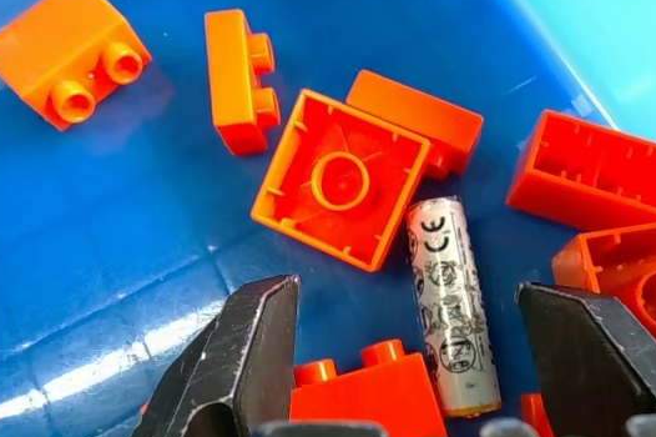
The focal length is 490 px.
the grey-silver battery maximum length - 6 cm.
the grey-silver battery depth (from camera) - 12 cm.
